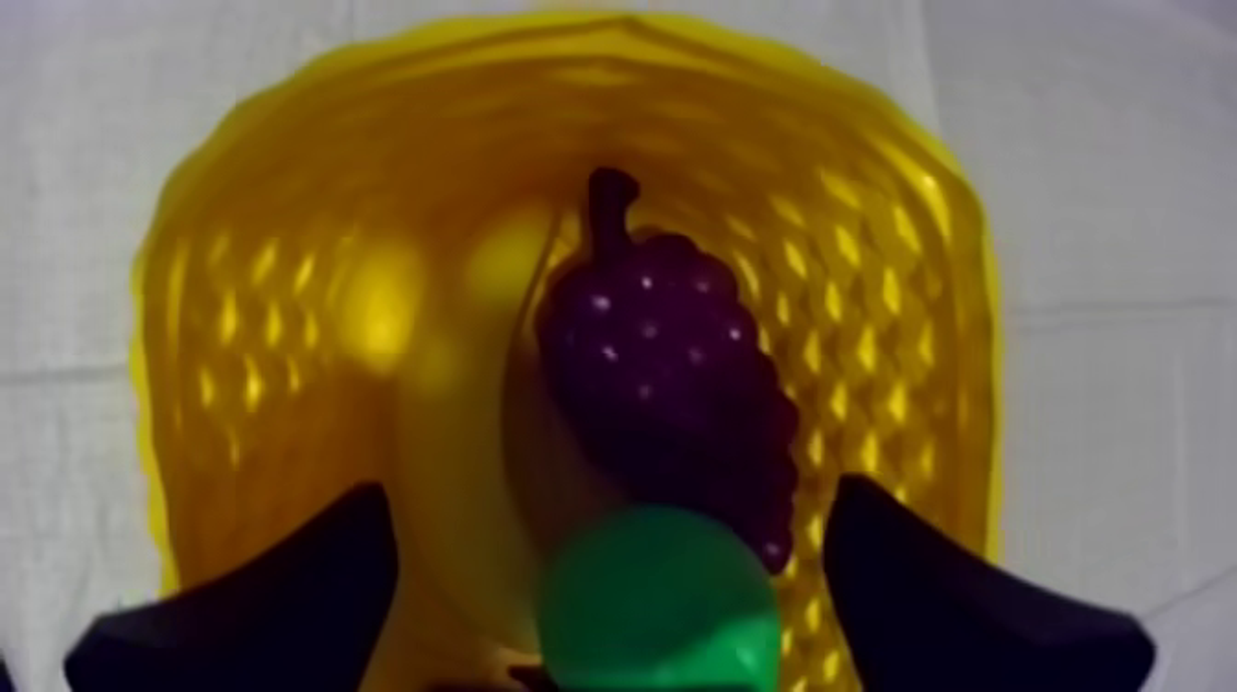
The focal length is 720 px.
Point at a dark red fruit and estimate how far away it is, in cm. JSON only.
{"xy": [680, 411], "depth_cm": 19.1}
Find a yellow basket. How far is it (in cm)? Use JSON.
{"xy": [367, 221], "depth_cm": 16.8}
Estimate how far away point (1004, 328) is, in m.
0.274
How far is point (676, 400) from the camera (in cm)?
19.1
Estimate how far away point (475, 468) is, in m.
0.200
